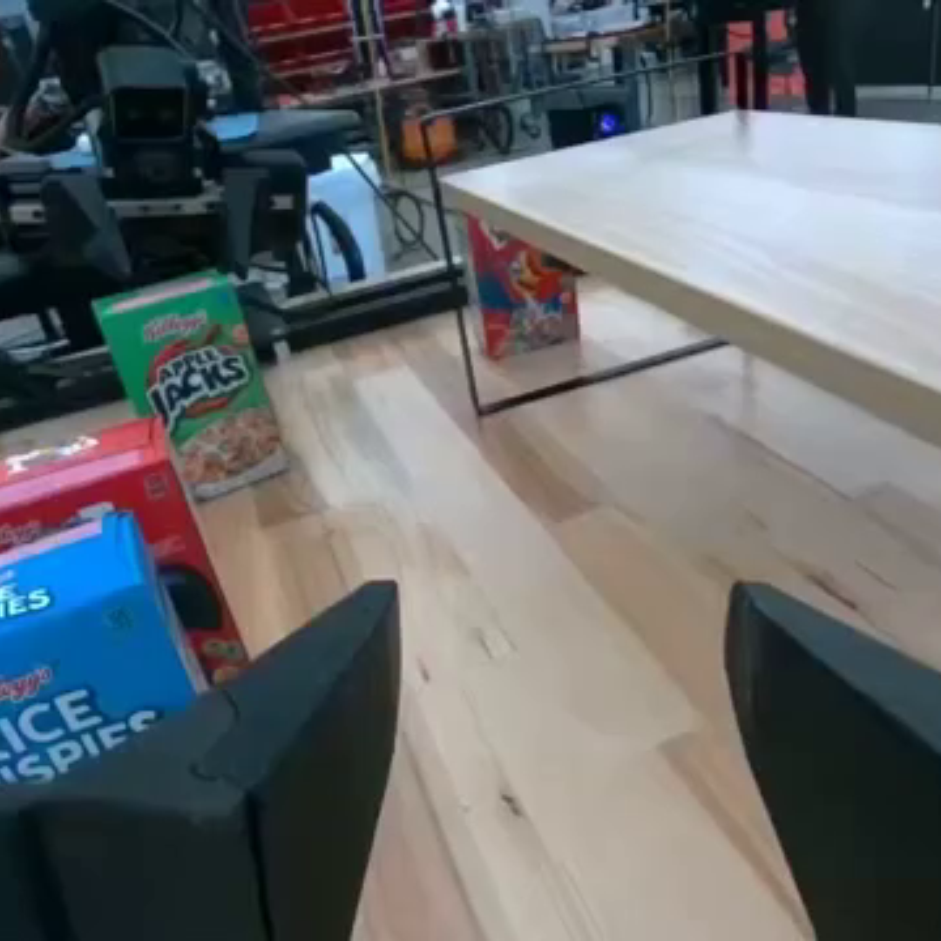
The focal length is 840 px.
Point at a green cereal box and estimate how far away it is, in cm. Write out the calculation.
Position in the image: (173, 325)
Edge pixels: (135, 405), (257, 364)
Span in the image = sqrt((257 - 135)**2 + (405 - 364)**2) = 129 px
Physical span ~ 7.0 cm
Depth = focal length * physical span / span in the image = 840 * 7.0 / 129 = 45.6 cm
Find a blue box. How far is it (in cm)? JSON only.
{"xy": [3, 667], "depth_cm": 20.4}
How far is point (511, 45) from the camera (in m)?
3.883
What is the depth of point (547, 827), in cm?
26.5
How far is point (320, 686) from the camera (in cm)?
7.4
